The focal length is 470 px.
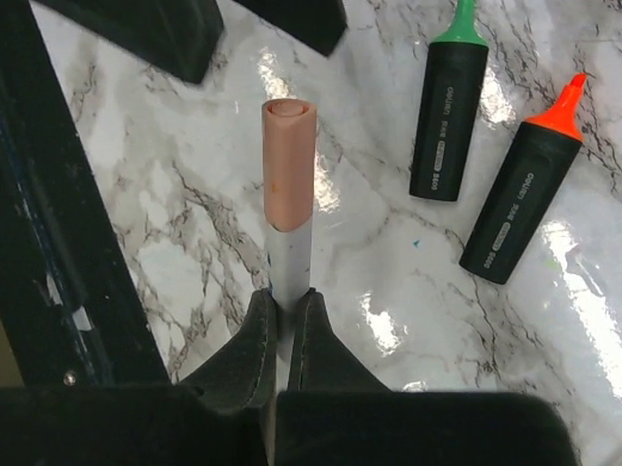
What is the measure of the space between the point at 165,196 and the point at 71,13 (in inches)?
8.51

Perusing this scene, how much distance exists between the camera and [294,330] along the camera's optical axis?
109 mm

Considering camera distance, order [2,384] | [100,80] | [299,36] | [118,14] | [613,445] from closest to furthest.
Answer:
[118,14], [299,36], [613,445], [100,80], [2,384]

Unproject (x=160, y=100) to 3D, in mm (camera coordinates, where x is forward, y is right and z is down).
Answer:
(290, -93, -82)

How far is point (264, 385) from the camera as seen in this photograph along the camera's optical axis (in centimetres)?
7.8

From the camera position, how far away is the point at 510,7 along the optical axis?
22.2 cm

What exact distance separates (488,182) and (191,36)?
0.18 metres

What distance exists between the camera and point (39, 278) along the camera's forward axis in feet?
1.07

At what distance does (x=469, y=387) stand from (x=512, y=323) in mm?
40

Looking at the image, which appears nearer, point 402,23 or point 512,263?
point 512,263

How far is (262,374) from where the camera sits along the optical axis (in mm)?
83

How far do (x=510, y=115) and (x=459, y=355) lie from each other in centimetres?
12.2

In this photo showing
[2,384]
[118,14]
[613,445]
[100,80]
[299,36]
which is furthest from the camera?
[2,384]

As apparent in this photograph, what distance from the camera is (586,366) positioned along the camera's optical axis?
0.22m

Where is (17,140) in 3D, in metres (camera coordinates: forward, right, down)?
(0.330, -0.208, -0.066)

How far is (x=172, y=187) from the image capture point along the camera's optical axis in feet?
0.95

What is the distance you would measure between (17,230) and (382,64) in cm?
27.6

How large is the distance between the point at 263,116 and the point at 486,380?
0.19m

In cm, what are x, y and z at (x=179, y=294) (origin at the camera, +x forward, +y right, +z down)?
(29.3, -8.2, 3.9)

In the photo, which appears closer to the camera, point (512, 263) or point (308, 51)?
point (512, 263)

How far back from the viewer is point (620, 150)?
210 mm

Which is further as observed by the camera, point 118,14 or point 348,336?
point 348,336

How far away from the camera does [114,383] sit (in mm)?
313
